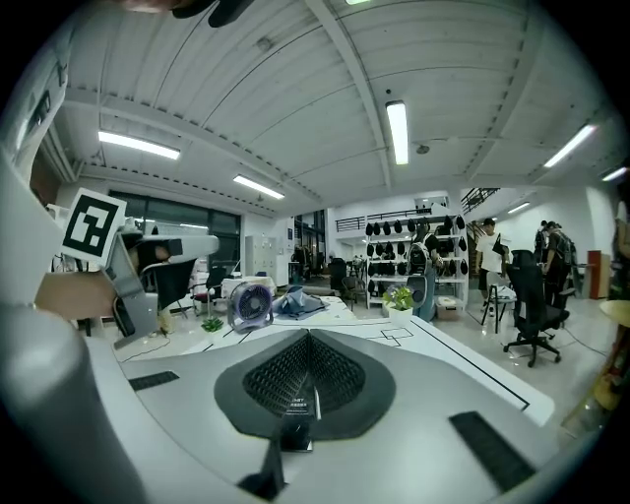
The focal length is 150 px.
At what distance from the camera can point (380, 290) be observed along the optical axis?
2699 millimetres

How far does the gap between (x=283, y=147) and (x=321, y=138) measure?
0.600 metres

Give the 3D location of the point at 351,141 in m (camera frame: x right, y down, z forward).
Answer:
(0.595, -1.762, 1.889)

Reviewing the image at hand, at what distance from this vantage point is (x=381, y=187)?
3300 millimetres

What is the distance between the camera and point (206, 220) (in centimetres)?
352.6

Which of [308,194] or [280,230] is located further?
[280,230]

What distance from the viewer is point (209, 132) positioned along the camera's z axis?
1.427 metres

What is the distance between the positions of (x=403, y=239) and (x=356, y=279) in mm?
1214

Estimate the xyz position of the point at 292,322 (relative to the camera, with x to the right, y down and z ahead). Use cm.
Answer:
(-8.3, 27.3, 60.1)

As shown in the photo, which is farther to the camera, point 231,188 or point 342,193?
point 342,193

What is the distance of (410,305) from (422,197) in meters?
8.712

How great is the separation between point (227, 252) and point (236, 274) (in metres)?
1.678

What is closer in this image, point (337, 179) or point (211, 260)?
point (337, 179)

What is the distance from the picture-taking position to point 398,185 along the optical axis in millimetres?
3127

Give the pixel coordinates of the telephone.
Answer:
[292, 425]

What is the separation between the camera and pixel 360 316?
7.798ft

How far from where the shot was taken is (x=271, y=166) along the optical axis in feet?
8.105

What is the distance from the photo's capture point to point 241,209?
3946mm
